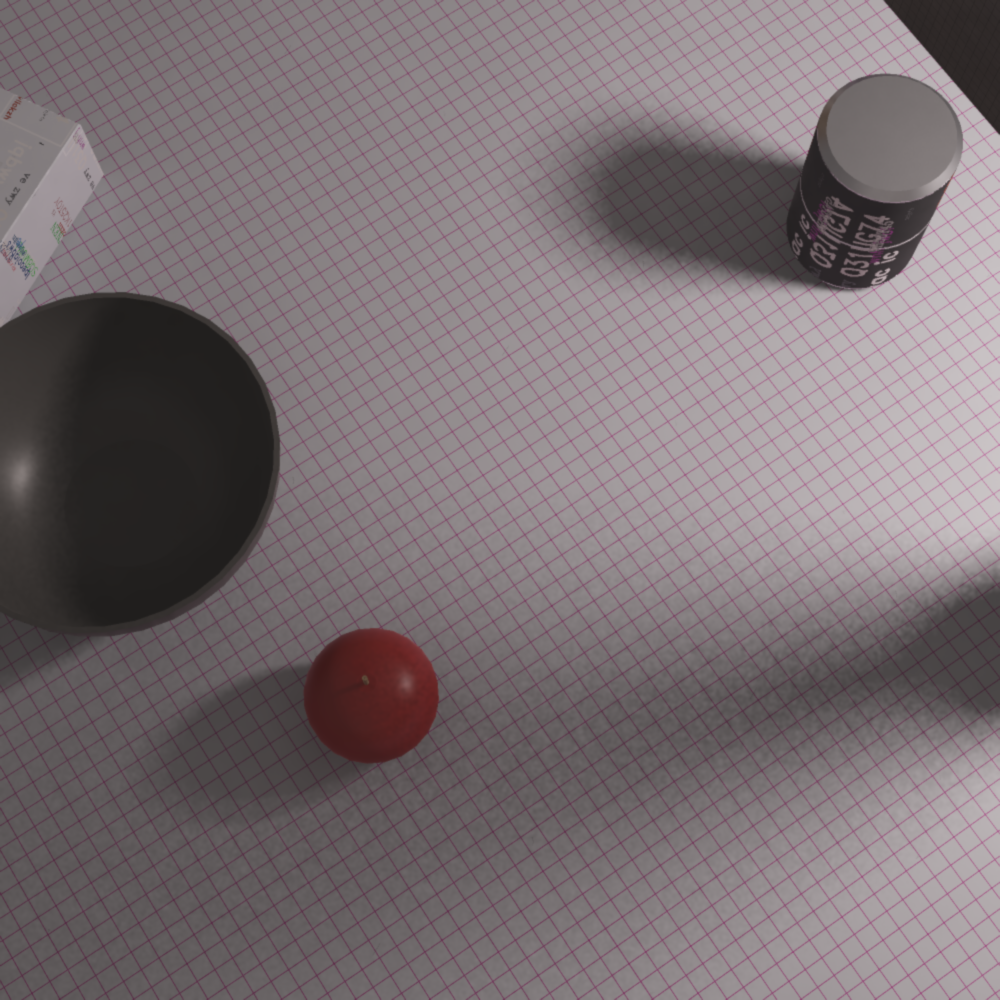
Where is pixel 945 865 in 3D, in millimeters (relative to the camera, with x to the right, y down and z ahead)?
(224, 184, 848)

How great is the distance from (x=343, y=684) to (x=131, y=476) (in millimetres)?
186

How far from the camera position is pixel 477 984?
831mm

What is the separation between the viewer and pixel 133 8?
1.01 metres

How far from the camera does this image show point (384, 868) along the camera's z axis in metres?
0.85

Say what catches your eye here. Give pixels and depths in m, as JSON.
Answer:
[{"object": "can", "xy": [872, 179], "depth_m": 0.844}]

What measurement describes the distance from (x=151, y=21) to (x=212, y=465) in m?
0.29

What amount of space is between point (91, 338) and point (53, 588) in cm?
13.3

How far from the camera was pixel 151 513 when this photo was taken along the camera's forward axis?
35.59 inches

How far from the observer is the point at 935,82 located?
0.99 meters

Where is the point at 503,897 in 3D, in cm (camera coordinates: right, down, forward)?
(0.2, 19.9, 84.4)

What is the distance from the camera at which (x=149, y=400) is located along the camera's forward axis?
914 mm

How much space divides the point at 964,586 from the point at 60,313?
49.4 cm

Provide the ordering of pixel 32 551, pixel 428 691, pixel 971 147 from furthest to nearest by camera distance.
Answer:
pixel 971 147, pixel 32 551, pixel 428 691

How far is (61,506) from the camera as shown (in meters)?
0.91

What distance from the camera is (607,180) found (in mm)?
968

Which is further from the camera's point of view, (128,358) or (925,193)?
(128,358)

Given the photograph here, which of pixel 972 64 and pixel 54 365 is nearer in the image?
pixel 54 365
